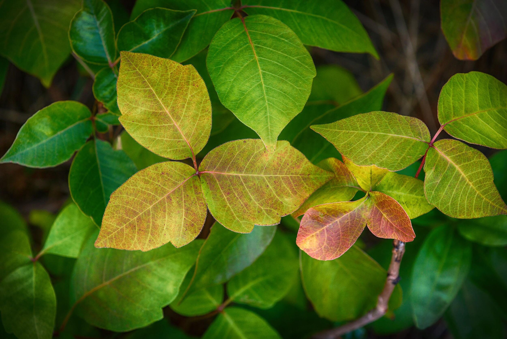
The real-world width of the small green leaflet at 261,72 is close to 2 inches.
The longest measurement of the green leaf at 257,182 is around 3 inches.
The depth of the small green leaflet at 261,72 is 10 inches.
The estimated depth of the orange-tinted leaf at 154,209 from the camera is 9 inches.
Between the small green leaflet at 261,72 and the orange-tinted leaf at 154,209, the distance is 4 inches.
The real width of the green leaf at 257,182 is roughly 2 inches.
